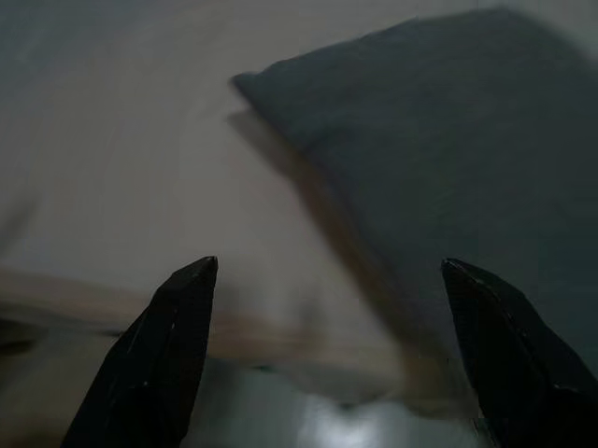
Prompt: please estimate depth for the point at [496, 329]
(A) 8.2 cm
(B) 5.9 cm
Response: A

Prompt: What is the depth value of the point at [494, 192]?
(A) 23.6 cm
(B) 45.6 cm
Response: A

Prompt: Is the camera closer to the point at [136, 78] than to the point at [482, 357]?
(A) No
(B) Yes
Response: A

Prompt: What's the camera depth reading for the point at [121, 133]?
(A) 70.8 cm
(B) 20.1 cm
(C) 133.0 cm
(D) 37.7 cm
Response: D

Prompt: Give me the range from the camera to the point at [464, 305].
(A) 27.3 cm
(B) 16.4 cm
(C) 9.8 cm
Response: C

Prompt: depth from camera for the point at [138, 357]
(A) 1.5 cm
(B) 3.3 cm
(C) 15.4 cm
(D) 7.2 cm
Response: D

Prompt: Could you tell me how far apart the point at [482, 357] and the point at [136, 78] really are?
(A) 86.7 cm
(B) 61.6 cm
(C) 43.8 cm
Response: C

